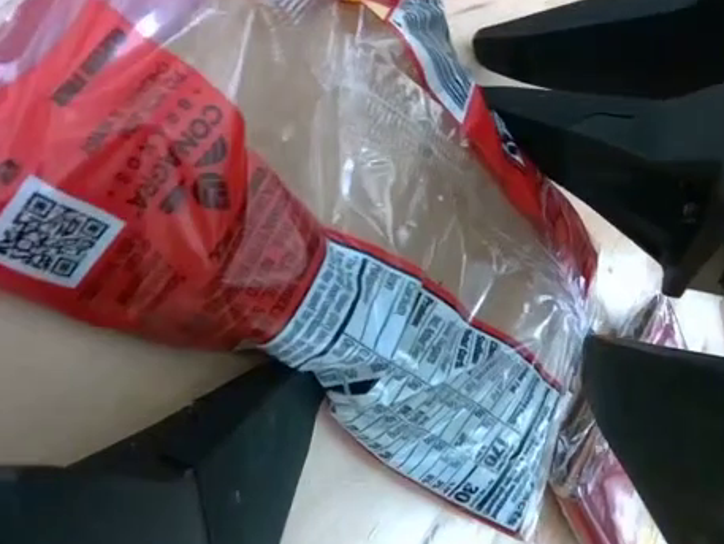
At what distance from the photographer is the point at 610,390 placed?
0.295ft

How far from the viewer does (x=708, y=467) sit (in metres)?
0.064

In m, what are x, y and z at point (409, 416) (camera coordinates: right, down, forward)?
(0.010, 0.030, 0.105)

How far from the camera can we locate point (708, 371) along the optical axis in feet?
0.229

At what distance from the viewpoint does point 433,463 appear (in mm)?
110

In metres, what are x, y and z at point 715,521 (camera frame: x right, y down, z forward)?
(0.046, 0.033, 0.063)

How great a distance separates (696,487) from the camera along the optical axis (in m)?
0.067

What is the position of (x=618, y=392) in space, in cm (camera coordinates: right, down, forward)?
(4.5, 2.1, 8.7)

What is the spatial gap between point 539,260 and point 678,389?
0.053 metres

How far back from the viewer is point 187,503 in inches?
2.41

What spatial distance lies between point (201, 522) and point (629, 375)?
0.069 metres

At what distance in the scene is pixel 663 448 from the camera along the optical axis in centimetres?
7.4

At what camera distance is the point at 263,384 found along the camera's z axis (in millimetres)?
87

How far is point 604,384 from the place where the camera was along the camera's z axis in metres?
0.093

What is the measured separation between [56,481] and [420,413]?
7.4 cm
